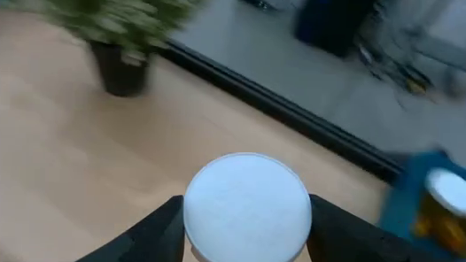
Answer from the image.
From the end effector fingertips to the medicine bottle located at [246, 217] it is 1.4 centimeters.
